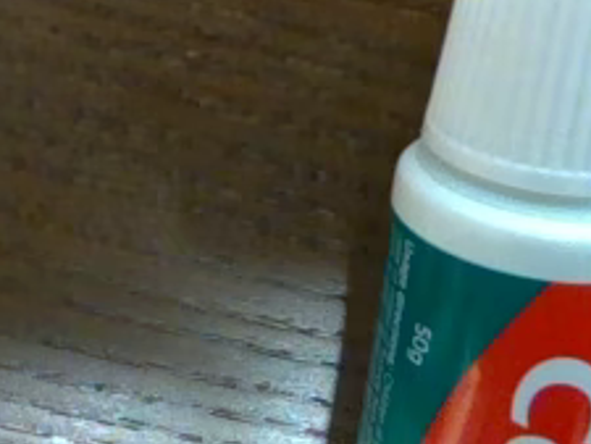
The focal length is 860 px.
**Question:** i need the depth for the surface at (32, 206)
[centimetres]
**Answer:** about 8.1 cm

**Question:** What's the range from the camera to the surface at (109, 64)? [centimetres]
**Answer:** about 7.6 cm

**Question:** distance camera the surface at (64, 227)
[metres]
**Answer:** about 0.082 m

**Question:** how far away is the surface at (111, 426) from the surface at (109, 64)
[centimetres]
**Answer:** about 4.0 cm

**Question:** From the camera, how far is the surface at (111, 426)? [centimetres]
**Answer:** about 9.2 cm

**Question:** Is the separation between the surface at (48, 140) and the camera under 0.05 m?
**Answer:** no

